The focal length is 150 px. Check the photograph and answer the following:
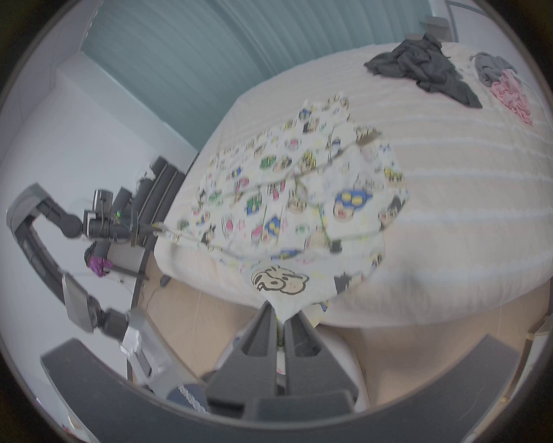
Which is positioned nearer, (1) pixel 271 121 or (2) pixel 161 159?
(1) pixel 271 121

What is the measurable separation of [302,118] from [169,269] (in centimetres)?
66.7

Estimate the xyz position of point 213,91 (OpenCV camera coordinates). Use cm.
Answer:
(-73.2, -151.2, 130.3)

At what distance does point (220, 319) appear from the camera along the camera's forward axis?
0.736 meters

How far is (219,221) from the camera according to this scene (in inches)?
13.80

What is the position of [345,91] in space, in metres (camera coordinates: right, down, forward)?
(0.223, -0.423, 0.360)

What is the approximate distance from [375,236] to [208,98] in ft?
7.112

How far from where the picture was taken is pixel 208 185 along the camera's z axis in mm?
466

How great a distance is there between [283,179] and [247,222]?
0.373ft

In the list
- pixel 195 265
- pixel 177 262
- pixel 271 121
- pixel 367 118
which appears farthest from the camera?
pixel 271 121

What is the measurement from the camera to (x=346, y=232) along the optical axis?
0.194m

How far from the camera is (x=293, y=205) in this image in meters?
0.253

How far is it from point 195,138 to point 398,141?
2.669m

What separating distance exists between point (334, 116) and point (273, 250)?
319 millimetres

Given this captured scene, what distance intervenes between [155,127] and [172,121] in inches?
10.03

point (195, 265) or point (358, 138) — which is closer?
point (358, 138)

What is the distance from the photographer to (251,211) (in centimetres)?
30.5

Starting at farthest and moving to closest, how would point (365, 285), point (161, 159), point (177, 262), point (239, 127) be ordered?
point (161, 159)
point (239, 127)
point (177, 262)
point (365, 285)

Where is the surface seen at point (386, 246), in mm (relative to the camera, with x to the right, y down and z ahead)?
(142, 32, 166)

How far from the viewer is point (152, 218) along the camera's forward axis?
1.568 metres

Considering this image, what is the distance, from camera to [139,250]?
156.7 cm

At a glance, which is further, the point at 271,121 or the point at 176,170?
the point at 176,170

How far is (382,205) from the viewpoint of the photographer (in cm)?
18.2
